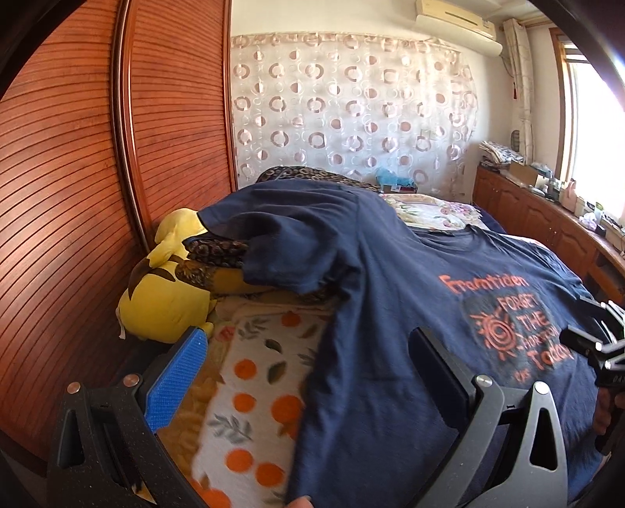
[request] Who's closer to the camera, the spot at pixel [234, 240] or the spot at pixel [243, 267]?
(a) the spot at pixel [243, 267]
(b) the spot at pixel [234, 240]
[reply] (a) the spot at pixel [243, 267]
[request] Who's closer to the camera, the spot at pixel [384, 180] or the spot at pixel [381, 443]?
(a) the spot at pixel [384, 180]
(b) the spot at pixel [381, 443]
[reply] (b) the spot at pixel [381, 443]
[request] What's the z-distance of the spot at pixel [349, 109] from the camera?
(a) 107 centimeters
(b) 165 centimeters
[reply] (b) 165 centimeters
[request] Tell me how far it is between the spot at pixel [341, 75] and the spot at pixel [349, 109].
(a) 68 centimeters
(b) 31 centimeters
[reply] (b) 31 centimeters
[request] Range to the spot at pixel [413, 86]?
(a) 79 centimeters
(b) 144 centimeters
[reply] (b) 144 centimeters
